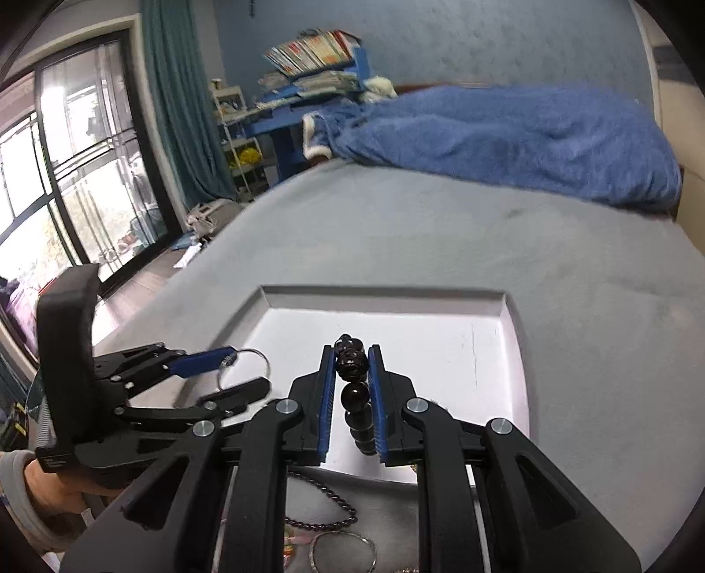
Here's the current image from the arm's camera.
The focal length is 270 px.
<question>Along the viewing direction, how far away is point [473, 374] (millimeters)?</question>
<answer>~217 millimeters.</answer>
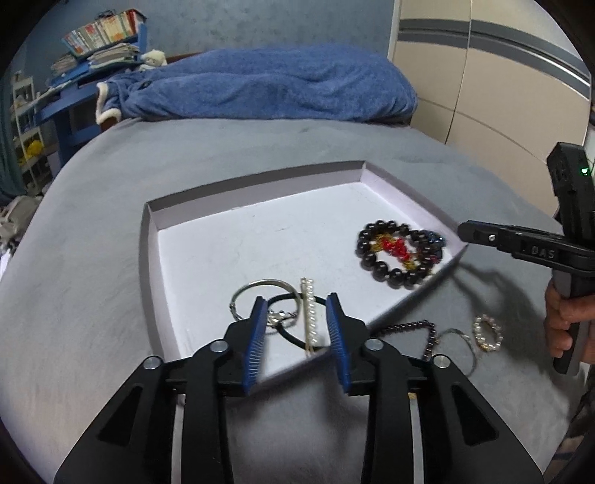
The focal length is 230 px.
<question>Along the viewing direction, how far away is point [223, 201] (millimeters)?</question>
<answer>~236 millimeters.</answer>
